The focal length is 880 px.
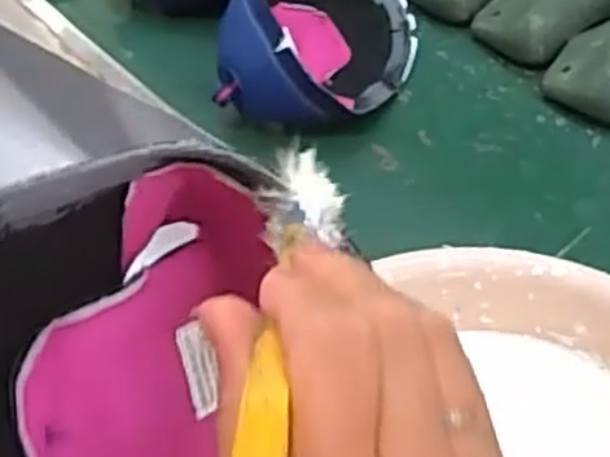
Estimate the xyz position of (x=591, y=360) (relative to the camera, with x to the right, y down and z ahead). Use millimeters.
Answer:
(162, 74, 489)

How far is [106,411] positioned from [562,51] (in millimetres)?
640

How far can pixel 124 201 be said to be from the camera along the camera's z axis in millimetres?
291

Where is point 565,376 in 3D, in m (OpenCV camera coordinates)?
(0.146, 0.082, 0.487)

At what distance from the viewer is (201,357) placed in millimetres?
330

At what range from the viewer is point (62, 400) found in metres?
0.28

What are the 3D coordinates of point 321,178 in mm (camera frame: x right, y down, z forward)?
(7, -19, 320)

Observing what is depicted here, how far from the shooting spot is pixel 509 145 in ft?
2.48

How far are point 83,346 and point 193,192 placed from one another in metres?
0.07

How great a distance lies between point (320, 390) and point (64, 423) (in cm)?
11.5

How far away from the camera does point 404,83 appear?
0.80 meters

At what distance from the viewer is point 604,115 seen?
75.4 cm

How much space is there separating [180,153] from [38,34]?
0.47 metres

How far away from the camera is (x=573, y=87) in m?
0.77

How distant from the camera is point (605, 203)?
711 millimetres

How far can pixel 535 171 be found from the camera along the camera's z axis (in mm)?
736
